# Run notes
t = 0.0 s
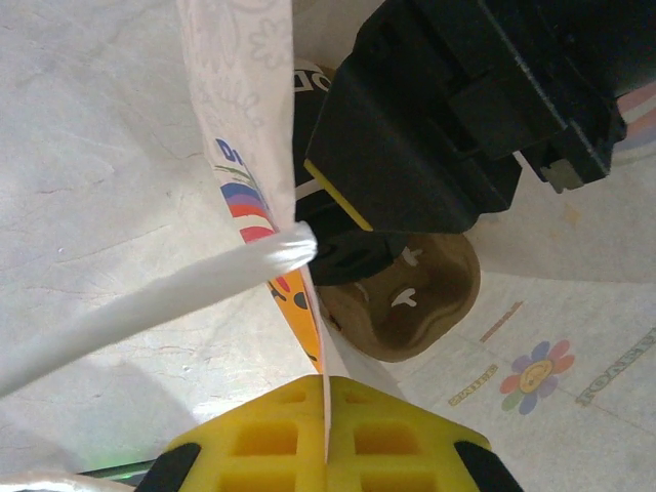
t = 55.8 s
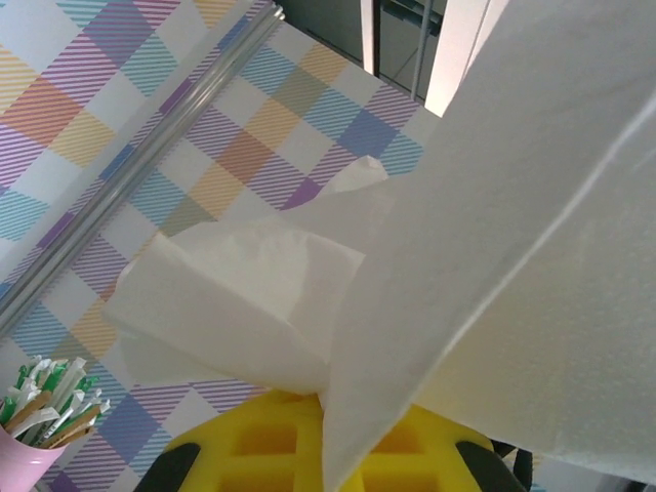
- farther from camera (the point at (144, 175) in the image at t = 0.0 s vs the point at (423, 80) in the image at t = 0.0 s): the point at (144, 175) in the image at t = 0.0 s
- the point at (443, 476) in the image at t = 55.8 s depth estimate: 2.2 inches
